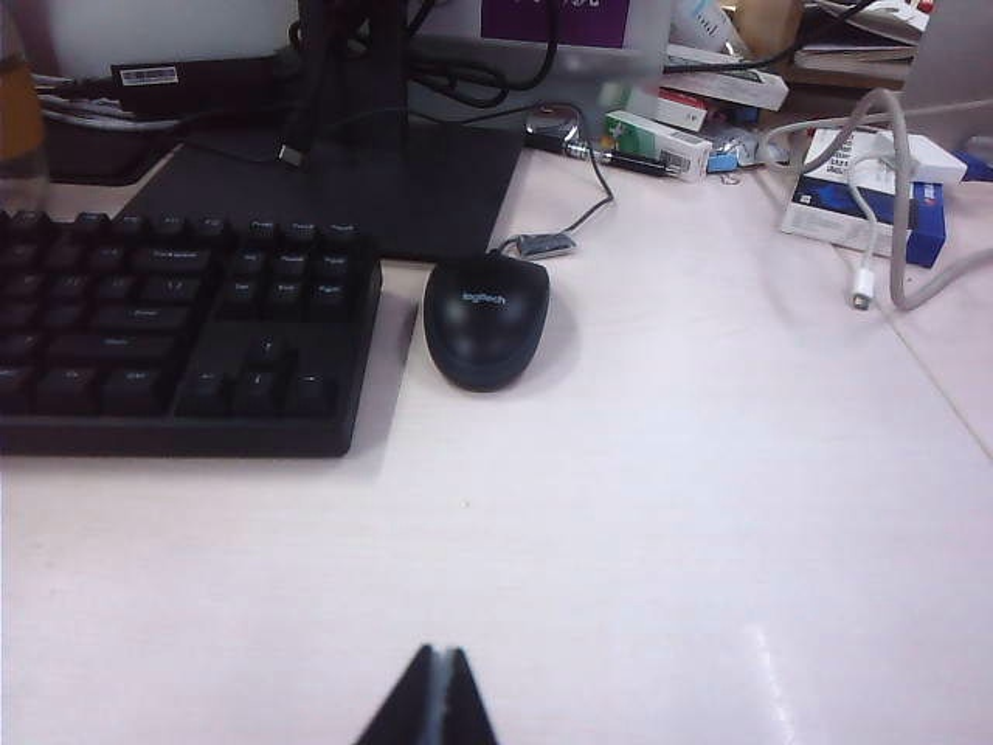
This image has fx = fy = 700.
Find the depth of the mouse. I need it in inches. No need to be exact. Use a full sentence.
From the viewpoint of this photo, the mouse is 13 inches away.

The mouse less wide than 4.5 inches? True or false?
True.

